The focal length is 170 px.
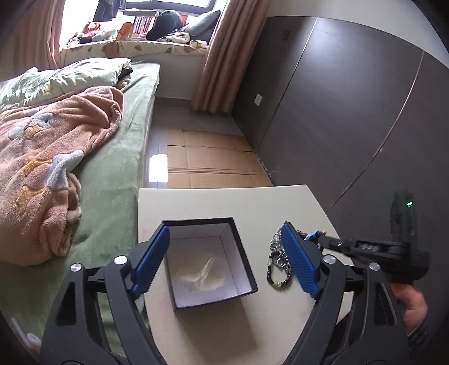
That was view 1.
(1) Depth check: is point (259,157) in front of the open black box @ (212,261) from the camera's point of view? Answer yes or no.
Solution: no
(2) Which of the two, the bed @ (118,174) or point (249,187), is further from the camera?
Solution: point (249,187)
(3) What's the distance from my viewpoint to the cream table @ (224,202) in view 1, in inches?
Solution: 13.8
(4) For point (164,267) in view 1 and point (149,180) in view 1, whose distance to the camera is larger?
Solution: point (149,180) in view 1
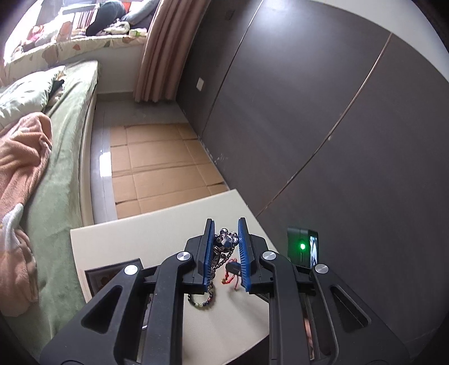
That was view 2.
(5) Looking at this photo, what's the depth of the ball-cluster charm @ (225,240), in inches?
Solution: 4.5
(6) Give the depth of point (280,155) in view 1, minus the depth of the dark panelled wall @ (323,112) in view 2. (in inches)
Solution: 21.8
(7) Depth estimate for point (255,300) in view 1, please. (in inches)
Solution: 8.7
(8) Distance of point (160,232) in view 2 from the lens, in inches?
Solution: 13.3
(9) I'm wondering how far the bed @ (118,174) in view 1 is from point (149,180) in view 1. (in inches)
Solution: 24.1
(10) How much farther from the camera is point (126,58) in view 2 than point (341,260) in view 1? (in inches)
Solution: 29.3
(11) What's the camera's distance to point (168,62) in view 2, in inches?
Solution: 47.3
